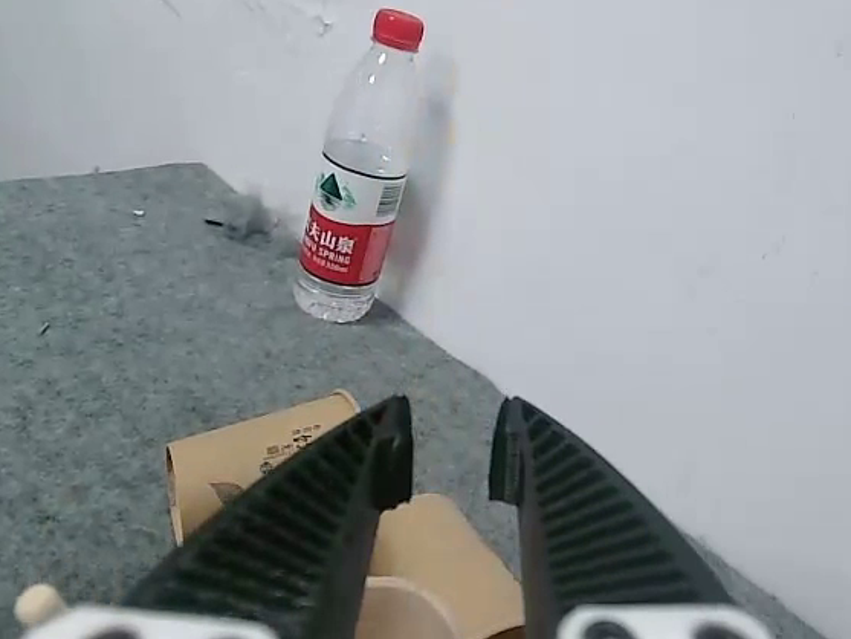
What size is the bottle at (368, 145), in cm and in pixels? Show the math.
Physical size ≈ 23.7 cm
Opposite edges: (328, 319), (400, 11)
Size in the image = √((400 - 328)² + (319 - 11)²) = 316 px
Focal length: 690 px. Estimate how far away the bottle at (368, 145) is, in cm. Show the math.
Distance from the camera = focal length × physical size / size in the image = 690 × 23.7 / 316 = 51.8 cm
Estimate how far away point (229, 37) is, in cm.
68.1
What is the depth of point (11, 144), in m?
1.052
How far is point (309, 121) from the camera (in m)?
0.633
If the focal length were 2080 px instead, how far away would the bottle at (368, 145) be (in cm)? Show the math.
Distance from the camera = focal length × physical size / size in the image = 2080 × 23.7 / 316 = 156.0 cm
